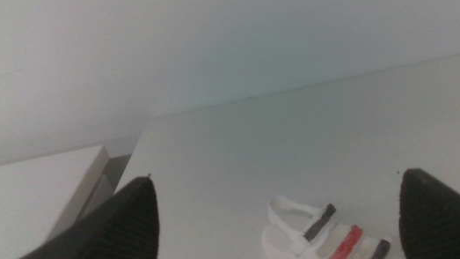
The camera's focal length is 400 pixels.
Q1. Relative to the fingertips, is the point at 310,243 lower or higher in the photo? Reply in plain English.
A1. In the photo, the point at 310,243 appears lower than the fingertips.

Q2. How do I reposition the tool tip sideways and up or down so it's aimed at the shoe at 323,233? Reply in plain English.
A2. The end effector points straight at the shoe at 323,233 after shifting 1.7 inches right and 6.2 inches down.

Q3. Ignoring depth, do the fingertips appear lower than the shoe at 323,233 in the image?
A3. No.

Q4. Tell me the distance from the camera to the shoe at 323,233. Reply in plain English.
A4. The shoe at 323,233 appears at a camera distance of 13.2 inches.

